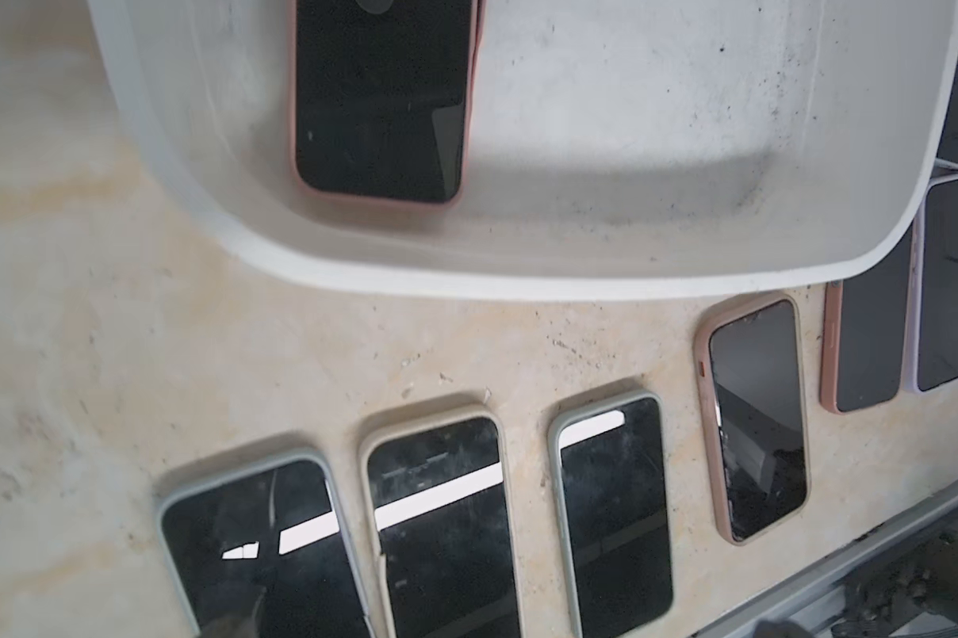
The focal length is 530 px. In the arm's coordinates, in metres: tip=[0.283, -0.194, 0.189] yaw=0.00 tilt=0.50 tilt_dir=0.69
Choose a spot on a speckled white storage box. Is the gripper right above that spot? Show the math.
Speckled white storage box: pixel (726, 4)
Where the gripper would land: (343, 386)
Offset right in the picture ≈ 0.209 m
Offset up in the picture ≈ 0.181 m
Picture right, in the arm's axes = (cos(yaw), sin(yaw)) = (cos(0.00), sin(0.00)) = (1.000, 0.000)
Picture up, in the arm's axes = (-sin(yaw), cos(yaw)) = (0.000, 1.000)
Move = offset right × picture right + offset up × picture up = 0.209 × (1.000, 0.000) + 0.181 × (0.000, 1.000) = (0.209, 0.181) m
New position = tip + move = (0.283, -0.194) + (0.209, 0.181) = (0.492, -0.013) m
Distance to move = √(0.209² + 0.181²) = 0.276 m
Lined up (within 0.02 m)? 0.276 ≥ 0.02, so no
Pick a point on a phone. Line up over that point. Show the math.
Phone: pixel (604, 440)
Where the gripper would land: (343, 386)
Offset right in the picture ≈ 0.142 m
Offset up in the picture ≈ -0.042 m
Picture right, in the arm's axes = (cos(yaw), sin(yaw)) = (cos(0.00), sin(0.00)) = (1.000, 0.000)
Picture up, in the arm's axes = (-sin(yaw), cos(yaw)) = (0.000, 1.000)
Move = offset right × picture right + offset up × picture up = 0.142 × (1.000, 0.000) + (-0.042) × (0.000, 1.000) = (0.142, -0.042) m
New position = tip + move = (0.283, -0.194) + (0.142, -0.042) = (0.425, -0.236) m
Distance to move = √(0.142² + (-0.042)²) = 0.148 m
Lined up before the move (within 0.02 m)? 0.148 ≥ 0.02, so no
